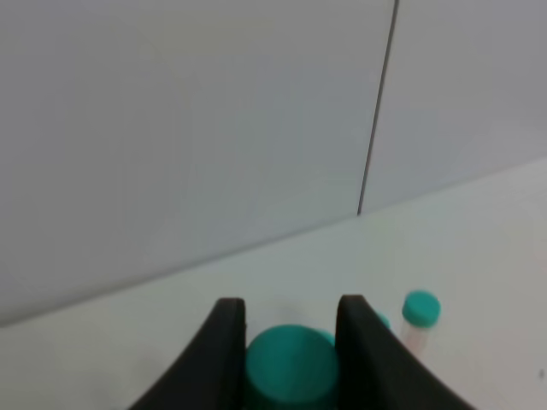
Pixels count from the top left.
**What's the range from the camera to the test tube at 291,376? Roughly is fine.**
106mm

**Q: distance between the surface at 74,79 and the test tube at 291,376? Roughly is fine.**
287mm

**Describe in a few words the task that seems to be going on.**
Picking up or placing a capped tube

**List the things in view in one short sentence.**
Black gripper fingers, several teal-capped items that look like tubes, a white surface and a pale grey panelled wall are in view.

**is the camera less than 200mm away from the surface at 74,79
(Y/N)**
N

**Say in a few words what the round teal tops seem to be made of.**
Probably plastic

